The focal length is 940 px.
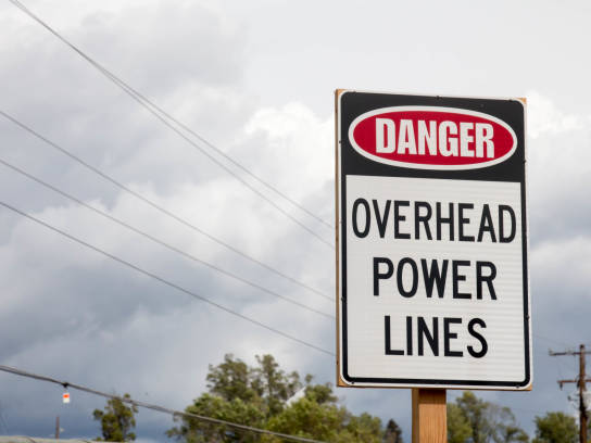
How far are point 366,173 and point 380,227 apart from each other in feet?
1.08

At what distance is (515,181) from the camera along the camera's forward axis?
549 centimetres

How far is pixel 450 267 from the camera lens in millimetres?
5244

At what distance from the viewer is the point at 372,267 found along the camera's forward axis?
526cm

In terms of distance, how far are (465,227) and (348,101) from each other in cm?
101

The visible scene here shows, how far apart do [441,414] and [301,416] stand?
7103 cm

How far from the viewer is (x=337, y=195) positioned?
17.5 ft

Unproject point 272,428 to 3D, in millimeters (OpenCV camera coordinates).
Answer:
(-1910, 16949, 77340)

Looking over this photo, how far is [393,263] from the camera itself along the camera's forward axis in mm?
5260

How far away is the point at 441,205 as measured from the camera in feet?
17.5

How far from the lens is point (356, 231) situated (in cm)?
529

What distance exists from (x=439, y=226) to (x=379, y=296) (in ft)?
1.72

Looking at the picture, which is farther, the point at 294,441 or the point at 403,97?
the point at 294,441

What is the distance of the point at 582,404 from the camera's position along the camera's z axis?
173 feet

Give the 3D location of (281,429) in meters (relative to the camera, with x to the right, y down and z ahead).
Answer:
(-1.09, 16.72, 75.89)

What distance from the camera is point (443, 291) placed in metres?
5.21

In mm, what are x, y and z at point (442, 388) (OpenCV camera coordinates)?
(800, 906, 5120)

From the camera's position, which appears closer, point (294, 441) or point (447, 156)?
point (447, 156)

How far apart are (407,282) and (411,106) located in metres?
1.05

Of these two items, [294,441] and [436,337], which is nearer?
[436,337]

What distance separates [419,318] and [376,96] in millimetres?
1341
